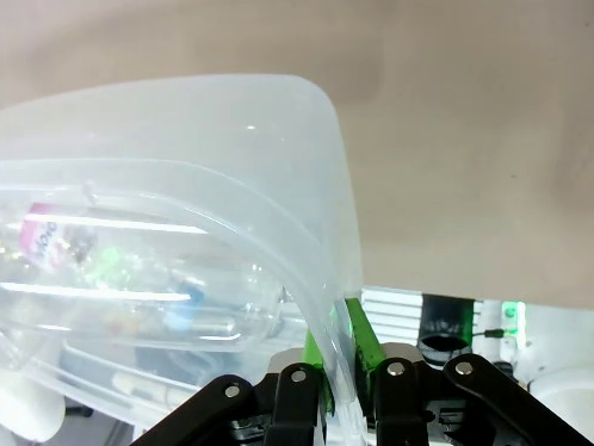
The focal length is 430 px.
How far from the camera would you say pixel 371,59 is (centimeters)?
About 27.4 centimeters
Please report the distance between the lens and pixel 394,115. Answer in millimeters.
About 298 millimeters
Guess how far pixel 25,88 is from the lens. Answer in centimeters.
About 38.2 centimeters
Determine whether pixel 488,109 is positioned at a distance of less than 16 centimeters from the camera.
No
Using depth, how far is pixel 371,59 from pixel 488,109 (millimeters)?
About 88 millimeters
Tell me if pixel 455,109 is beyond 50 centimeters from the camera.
No
